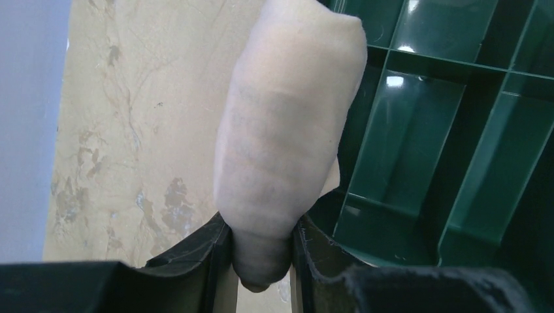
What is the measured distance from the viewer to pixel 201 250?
0.081m

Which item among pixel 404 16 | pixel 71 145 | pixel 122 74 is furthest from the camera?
pixel 71 145

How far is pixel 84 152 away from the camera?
0.338 metres

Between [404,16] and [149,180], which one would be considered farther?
[149,180]

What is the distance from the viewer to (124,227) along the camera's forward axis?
0.334 metres

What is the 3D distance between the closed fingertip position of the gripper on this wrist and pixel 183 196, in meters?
0.181

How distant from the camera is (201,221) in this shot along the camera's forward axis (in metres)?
0.298

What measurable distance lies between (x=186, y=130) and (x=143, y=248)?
15.5 centimetres

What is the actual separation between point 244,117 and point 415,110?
16.9 cm

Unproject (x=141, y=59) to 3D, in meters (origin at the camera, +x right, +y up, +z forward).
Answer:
(-0.145, 0.103, 0.292)

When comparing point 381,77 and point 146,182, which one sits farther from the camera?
point 146,182

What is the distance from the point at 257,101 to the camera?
96mm

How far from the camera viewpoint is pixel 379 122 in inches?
8.94

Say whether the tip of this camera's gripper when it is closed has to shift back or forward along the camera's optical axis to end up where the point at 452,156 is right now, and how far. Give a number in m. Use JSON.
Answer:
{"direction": "forward", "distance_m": 0.044}

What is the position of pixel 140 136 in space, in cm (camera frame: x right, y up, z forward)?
(-15.4, 2.3, 30.7)

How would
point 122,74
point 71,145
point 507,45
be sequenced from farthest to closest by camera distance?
point 71,145
point 122,74
point 507,45

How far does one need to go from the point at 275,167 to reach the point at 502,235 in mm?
211

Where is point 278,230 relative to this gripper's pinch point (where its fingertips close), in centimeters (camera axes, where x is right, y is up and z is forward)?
(0.7, -0.2, -4.6)

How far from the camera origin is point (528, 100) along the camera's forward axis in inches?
7.64

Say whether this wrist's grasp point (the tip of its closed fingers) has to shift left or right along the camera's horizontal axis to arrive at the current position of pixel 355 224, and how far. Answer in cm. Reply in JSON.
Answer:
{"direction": "right", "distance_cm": 5.9}

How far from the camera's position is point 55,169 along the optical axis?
1.177ft

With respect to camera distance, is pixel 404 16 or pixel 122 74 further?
pixel 122 74

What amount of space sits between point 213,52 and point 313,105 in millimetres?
201

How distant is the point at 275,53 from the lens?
9.4cm

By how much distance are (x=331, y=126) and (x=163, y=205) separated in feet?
0.863

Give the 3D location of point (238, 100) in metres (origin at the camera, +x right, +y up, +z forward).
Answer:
(-0.015, 0.020, 0.099)

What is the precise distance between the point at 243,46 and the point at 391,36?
12.6cm
